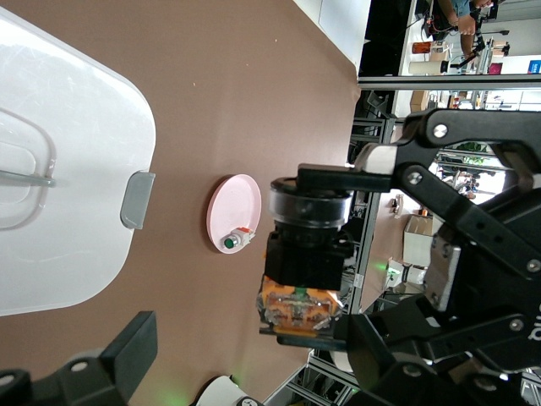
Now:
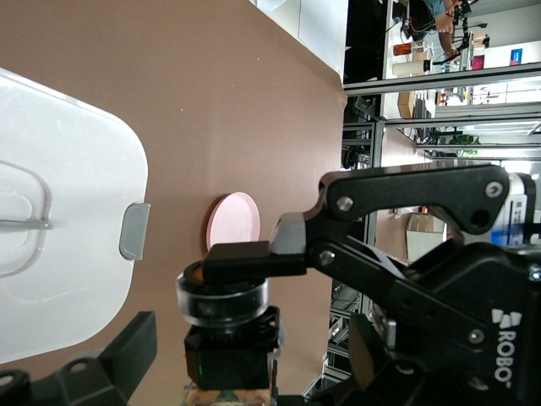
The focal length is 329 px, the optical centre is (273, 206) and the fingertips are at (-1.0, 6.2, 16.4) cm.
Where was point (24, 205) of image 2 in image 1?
[29, 160]
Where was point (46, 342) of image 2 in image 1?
[42, 301]
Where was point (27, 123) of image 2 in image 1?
[37, 76]
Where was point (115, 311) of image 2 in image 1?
[112, 277]
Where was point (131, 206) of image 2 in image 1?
[136, 174]
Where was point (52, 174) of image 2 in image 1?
[59, 132]
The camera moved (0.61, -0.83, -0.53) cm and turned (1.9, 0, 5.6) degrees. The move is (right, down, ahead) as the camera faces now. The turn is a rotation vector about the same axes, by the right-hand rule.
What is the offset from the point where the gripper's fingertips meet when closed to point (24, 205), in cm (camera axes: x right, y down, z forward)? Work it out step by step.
Match in image 1: (29, 160)
Lens distortion: small
Corrected for the turn = (29, 160) rotated by (-1.9, 0, -5.6) degrees = (27, 195)
Disparity in y = 195 - 205 = -10 px
Pixels from centre = 195 - 206 = -11 px
Depth = (focal length · move down - pixels from centre · move ahead) / disparity = (329 · (-0.83) - (-11) · (-0.53)) / (-10) = (-273.07 - 5.83) / (-10) = -278.9 / (-10) = 27.9 cm
Right of the camera ≈ -21.3 cm
Down from the camera ≈ -0.1 cm
From the fingertips = (right, down, depth) - fingertips = (-21.3, -0.1, 27.9) - (-1.0, 6.2, 16.4) = (-20.3, -6.3, 11.5) cm
Between the fingers? no
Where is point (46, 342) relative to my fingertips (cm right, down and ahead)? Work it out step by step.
Match in image 1: (42, 301)
Lens distortion: small
Corrected for the turn = (42, 301) rotated by (-1.9, 0, -5.6) degrees = (50, 335)
Disparity in y = 335 - 342 = -7 px, too small to triangulate
Depth ≈ 29.9 cm
Right of the camera ≈ -20.9 cm
Down from the camera ≈ 12.5 cm
From the fingertips = (right, down, depth) - fingertips = (-20.9, 12.5, 29.9) - (-1.0, 6.2, 16.4) = (-19.9, 6.3, 13.5) cm
Between the fingers? no
